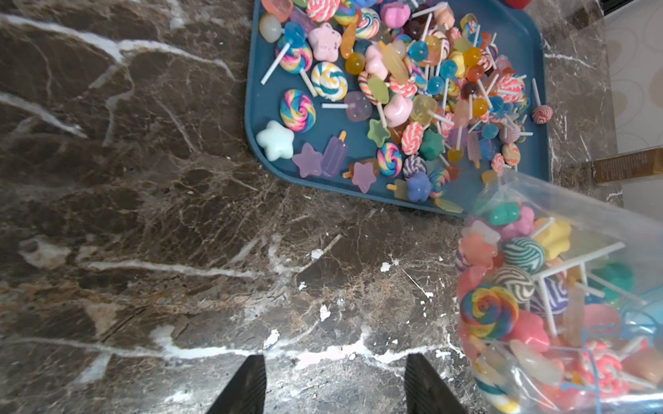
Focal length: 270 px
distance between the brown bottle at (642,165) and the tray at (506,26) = 29.8 cm.
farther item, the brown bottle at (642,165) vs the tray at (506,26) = The brown bottle.
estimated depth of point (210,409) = 6.9 cm.
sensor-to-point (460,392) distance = 24.5 cm.
